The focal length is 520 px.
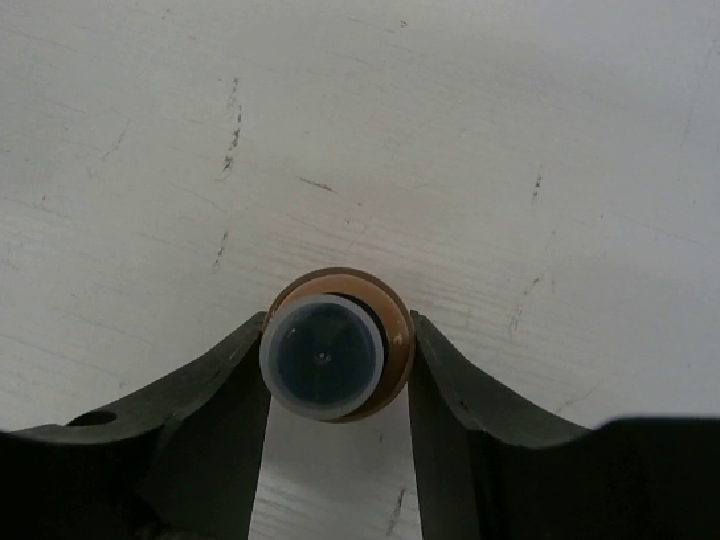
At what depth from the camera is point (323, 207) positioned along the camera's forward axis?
17.7cm

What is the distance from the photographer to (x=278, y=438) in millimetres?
170

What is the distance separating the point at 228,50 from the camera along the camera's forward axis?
18.1 centimetres

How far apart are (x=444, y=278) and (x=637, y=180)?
77 mm

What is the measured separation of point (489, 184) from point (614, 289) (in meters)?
0.056

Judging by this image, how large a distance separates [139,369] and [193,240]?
4.6 centimetres

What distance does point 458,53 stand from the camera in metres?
0.182

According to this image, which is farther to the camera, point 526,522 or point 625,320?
point 625,320

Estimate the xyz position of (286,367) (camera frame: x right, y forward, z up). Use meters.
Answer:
(-0.014, 0.097, -0.018)

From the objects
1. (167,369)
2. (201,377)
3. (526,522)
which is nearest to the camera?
(526,522)

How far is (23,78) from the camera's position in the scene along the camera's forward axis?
0.589ft

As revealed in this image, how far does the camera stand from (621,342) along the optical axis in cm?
17.4

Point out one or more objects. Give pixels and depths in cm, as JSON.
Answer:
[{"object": "dark cap", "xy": [332, 352], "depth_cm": 9.7}]

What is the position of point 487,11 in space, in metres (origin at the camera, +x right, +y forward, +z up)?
(0.046, 0.184, 0.093)

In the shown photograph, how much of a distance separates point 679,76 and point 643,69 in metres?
0.013

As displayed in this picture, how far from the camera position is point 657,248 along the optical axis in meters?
0.177

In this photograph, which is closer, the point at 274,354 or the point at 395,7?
the point at 274,354

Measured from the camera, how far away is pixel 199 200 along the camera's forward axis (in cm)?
17.6
